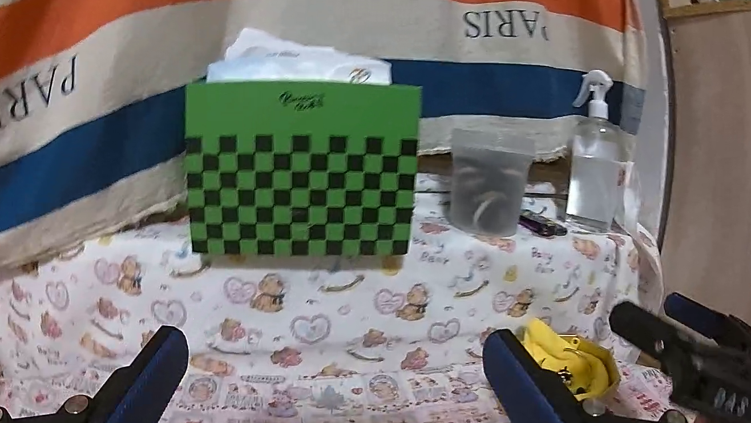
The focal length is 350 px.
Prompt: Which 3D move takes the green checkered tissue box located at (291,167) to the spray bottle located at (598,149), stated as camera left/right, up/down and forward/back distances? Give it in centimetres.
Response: right: 37.4 / up: 5.8 / forward: 10.1

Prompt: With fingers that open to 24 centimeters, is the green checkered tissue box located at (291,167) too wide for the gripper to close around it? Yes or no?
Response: no

